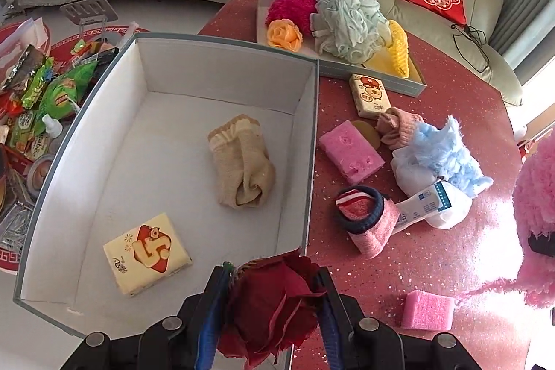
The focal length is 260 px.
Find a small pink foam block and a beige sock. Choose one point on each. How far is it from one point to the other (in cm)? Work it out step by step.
Small pink foam block: at (427, 312), depth ≈ 24.9 cm
Beige sock: at (243, 166), depth ≈ 24.7 cm
Difference across the image ≈ 26.1 cm
Depth difference = 24.9 - 24.7 = 0.2 cm
Straight-line distance = √(difference across the image² + depth difference²) = √(26.1² + 0.2²) = 26.1 cm
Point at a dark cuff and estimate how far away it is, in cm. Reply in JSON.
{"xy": [367, 222], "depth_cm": 24.6}
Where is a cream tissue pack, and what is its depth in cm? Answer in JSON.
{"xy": [147, 254], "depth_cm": 21.8}
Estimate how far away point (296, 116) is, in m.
0.31
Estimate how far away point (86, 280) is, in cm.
21.7
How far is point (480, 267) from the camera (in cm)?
30.6
